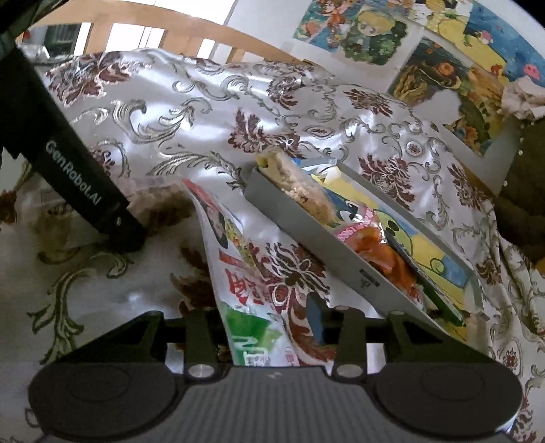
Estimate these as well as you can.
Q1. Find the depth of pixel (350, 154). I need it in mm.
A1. 541 millimetres.

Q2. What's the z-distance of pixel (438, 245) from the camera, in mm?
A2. 401 millimetres.

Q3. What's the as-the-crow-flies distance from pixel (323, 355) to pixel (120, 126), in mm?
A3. 293 millimetres.

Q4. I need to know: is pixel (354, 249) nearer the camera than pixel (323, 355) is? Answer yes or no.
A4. No.

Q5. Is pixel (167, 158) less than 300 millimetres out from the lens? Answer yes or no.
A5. Yes.

